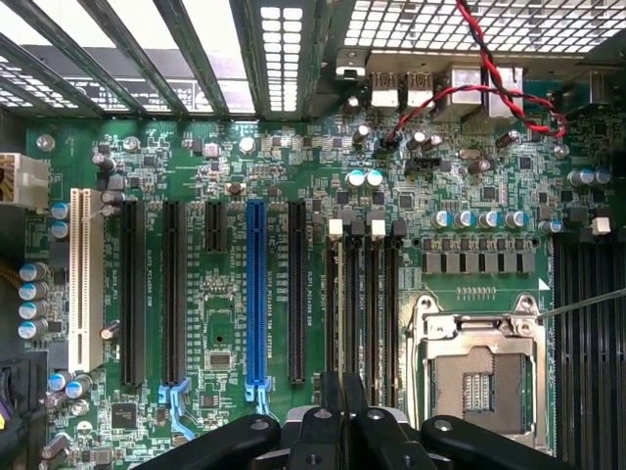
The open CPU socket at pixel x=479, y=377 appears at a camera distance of 20.2 cm.
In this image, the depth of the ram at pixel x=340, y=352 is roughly 19.4 cm.
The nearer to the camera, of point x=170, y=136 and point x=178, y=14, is point x=178, y=14.
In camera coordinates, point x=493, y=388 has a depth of 20.3 cm.
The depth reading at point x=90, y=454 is 18.9 cm.
